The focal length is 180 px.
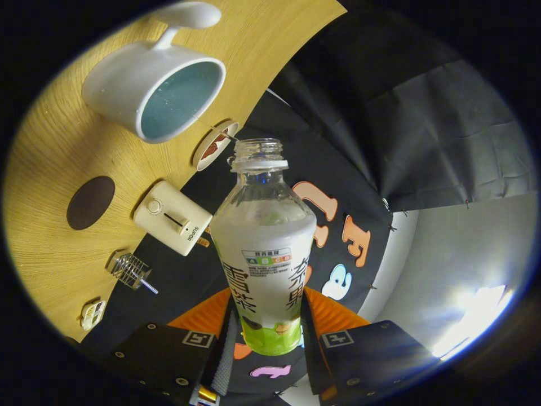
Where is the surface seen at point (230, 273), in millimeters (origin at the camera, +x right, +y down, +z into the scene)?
(-22, 45, 95)

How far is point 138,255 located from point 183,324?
22.02 inches

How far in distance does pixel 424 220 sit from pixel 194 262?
3.151 meters

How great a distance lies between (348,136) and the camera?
3.165 ft

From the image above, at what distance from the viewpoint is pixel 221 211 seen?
0.302 ft

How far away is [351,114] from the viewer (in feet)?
2.691

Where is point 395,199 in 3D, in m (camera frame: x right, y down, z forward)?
(1.022, -0.046, 1.270)

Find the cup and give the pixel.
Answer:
(153, 93)

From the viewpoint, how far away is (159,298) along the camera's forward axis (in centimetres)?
46.3

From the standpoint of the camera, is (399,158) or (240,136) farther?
(399,158)

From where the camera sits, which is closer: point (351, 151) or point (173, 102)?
point (173, 102)

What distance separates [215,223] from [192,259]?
55.7cm

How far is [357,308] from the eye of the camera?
961mm

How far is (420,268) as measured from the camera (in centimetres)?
173.1

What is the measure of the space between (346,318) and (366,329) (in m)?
0.021

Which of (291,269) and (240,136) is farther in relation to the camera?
(240,136)

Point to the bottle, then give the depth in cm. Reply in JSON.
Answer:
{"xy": [265, 247], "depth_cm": 8.0}

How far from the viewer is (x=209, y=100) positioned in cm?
9.7

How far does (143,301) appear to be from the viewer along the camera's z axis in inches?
16.98
